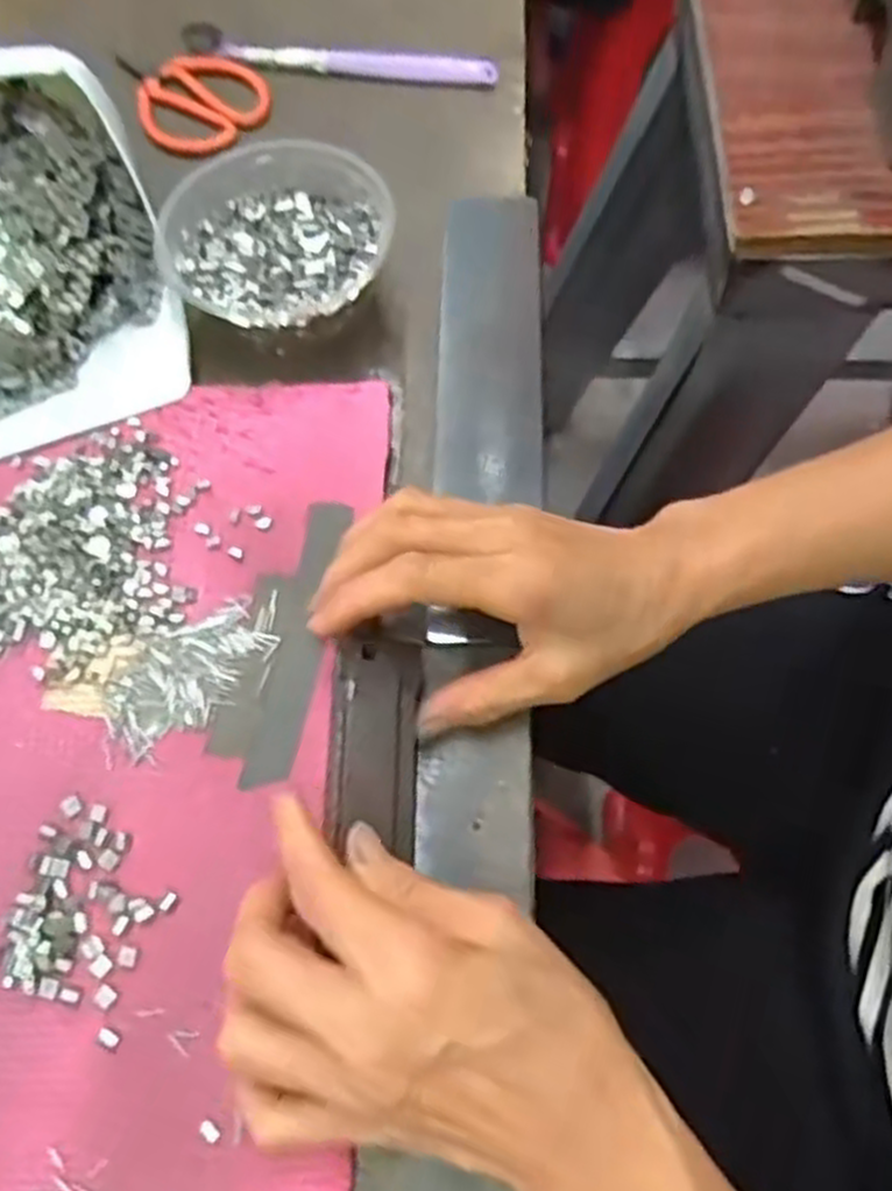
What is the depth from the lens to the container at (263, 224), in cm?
43.0
